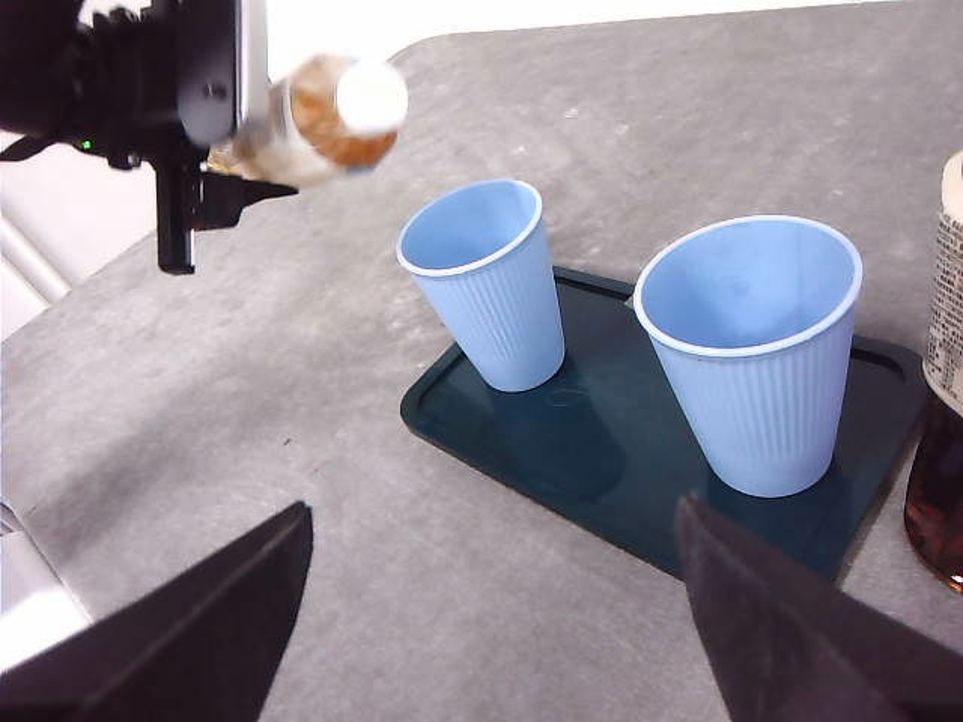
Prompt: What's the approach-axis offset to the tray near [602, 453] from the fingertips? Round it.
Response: Around 21 cm

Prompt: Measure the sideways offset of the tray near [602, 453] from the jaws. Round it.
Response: Right: 6 cm

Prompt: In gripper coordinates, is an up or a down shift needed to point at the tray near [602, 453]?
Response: Down

